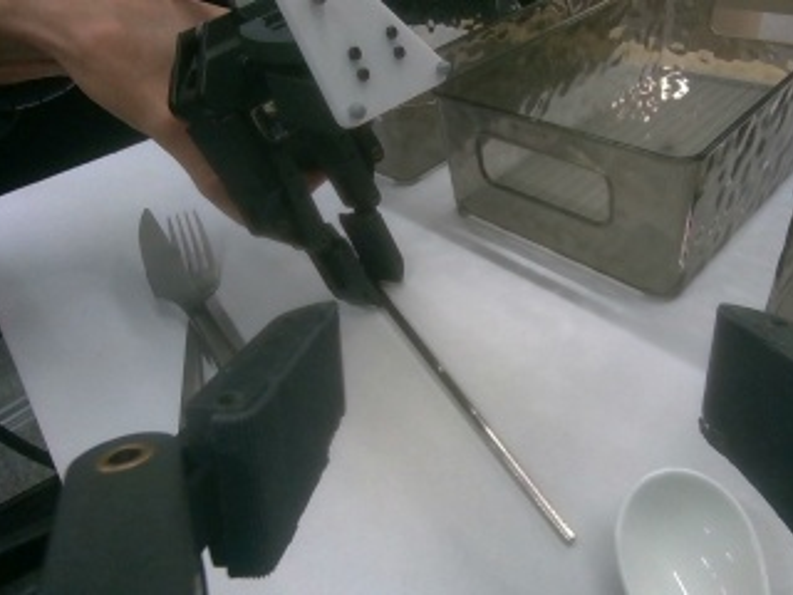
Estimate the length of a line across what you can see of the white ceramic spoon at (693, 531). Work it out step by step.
True size ≈ 4.2 cm
Edges: (615, 531), (754, 531)
Apparent size = 754 - 615 = 139 px
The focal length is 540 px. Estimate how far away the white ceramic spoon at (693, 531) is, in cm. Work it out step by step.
Depth = focal length × true size / apparent size = 540 × 4.2 / 139 = 16.3 cm
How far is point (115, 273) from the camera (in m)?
0.337
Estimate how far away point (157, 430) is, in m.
0.242
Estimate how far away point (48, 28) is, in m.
0.217
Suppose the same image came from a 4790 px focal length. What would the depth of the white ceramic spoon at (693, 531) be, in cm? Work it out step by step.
Depth = focal length × true size / apparent size = 4790 × 4.2 / 139 = 144.7 cm
